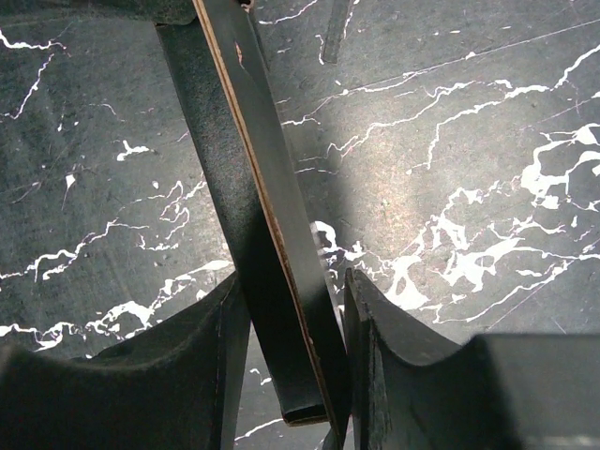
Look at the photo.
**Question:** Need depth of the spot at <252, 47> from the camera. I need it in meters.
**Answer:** The spot at <252, 47> sits about 0.113 meters away.

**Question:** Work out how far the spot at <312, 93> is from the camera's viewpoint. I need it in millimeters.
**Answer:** 189 millimeters.

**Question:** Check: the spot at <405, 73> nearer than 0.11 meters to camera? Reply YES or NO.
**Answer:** NO

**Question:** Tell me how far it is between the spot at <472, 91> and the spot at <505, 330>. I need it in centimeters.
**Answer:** Just about 11.8 centimeters.

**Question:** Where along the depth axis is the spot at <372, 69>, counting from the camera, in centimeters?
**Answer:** Looks like 18.6 centimeters.

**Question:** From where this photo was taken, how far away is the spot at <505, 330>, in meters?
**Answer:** It's roughly 0.199 meters from the lens.

